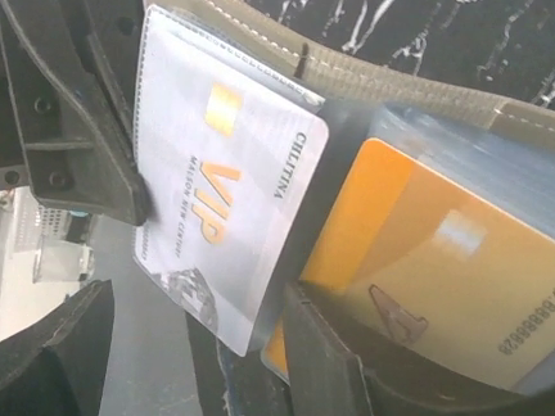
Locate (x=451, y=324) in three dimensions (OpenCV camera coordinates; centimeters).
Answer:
(3.3, 2.3, 11.3)

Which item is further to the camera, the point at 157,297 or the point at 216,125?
the point at 157,297

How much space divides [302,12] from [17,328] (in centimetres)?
241.6

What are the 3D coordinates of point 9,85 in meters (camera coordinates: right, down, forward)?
(-0.106, -0.049, 0.209)

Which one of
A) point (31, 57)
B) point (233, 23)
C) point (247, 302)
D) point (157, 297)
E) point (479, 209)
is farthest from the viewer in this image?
point (157, 297)

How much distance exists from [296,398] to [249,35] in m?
0.083

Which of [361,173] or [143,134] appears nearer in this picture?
[361,173]

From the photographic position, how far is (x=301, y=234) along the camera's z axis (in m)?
0.130

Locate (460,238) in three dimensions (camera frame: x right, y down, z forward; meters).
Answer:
(0.033, 0.006, 0.107)

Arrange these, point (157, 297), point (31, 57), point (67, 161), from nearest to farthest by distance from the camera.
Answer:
point (31, 57)
point (67, 161)
point (157, 297)

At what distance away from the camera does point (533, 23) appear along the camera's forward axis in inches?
9.58

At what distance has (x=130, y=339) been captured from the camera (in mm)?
687

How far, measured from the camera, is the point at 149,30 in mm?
140

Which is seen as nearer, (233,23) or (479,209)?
(479,209)

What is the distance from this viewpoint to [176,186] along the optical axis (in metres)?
0.152

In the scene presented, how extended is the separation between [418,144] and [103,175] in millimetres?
112

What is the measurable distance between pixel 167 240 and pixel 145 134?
0.106 feet

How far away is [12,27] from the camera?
200 millimetres

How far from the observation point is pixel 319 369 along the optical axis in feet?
0.334

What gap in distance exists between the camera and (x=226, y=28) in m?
0.130

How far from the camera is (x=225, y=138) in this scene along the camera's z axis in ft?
0.437

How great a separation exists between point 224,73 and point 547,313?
0.081 meters

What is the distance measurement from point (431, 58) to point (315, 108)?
0.198m
